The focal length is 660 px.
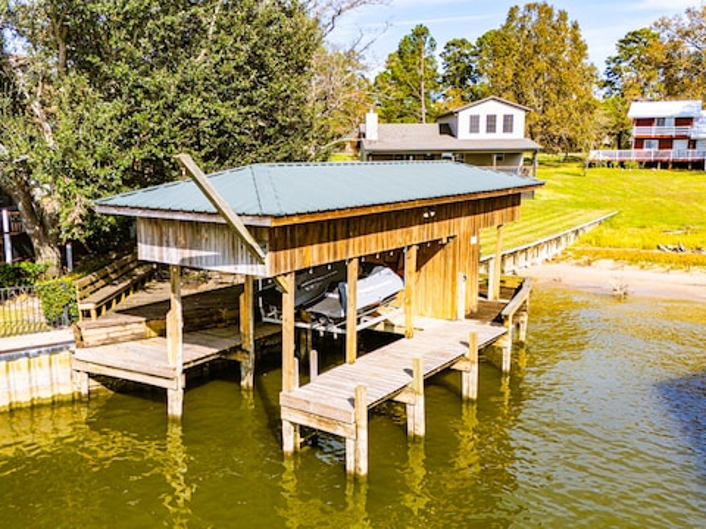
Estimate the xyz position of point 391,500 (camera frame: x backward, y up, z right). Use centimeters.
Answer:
(-1350, -483, 80)

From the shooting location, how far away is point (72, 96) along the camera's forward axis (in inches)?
860

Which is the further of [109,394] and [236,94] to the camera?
[236,94]

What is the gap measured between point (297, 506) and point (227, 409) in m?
5.16

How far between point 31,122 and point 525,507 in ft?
64.7

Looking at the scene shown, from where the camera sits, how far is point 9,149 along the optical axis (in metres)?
20.8

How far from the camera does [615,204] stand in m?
51.0

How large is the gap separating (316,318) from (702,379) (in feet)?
39.6

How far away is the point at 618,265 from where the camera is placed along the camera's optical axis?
37.7m

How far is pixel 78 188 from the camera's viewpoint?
20318 millimetres

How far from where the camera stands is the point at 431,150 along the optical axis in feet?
167

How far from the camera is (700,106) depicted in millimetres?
68154

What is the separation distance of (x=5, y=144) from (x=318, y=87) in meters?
19.2

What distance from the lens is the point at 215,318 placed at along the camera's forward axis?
790 inches

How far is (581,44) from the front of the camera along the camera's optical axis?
67430mm

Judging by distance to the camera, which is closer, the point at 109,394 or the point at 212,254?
the point at 212,254

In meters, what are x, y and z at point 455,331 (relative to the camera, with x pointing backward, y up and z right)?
(-20.03, -2.03, 3.10)

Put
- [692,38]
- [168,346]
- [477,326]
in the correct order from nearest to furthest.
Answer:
[168,346], [477,326], [692,38]

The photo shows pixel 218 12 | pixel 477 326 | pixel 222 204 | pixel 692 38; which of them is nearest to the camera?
pixel 222 204

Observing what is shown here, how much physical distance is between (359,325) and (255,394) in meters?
3.58

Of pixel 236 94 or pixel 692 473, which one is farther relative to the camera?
pixel 236 94

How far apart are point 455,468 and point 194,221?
8.12 metres

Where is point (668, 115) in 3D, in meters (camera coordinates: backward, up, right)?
(-66.58, 14.97, 31.61)
